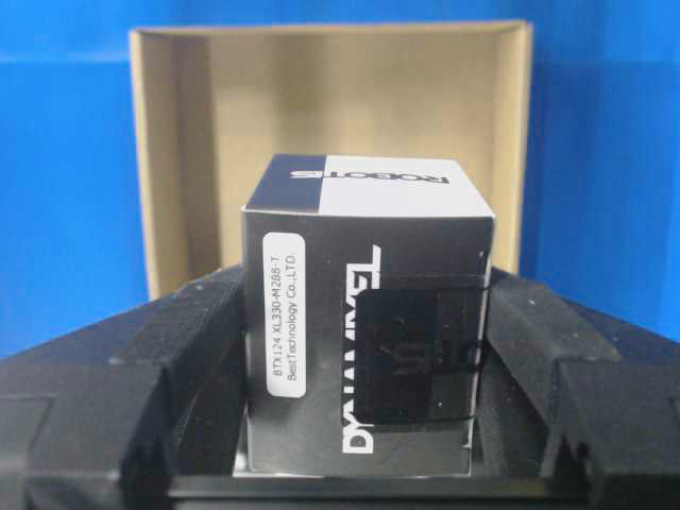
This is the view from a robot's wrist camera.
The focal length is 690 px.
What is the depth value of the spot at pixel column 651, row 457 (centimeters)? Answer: 7.7 centimeters
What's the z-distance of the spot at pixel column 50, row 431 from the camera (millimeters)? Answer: 80 millimeters
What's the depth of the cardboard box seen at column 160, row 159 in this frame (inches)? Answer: 16.3 inches
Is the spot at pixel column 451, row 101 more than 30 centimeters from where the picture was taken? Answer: yes
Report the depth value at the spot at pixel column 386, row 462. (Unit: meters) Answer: 0.138 meters
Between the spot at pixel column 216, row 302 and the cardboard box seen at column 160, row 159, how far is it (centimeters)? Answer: 31.2 centimeters
